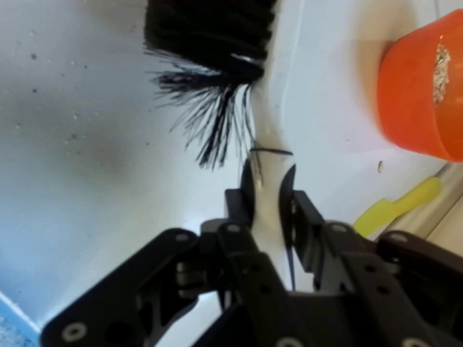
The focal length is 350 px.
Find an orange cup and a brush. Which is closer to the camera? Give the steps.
Orange cup: pixel (409, 92), depth ≈ 26.4 cm
Brush: pixel (208, 34), depth ≈ 15.3 cm
Depths: 15.3 < 26.4
Closer: brush
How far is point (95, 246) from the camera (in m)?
0.175
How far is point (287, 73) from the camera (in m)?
0.160
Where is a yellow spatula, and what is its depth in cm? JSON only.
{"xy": [399, 204], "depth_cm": 34.1}
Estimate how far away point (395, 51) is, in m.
0.285
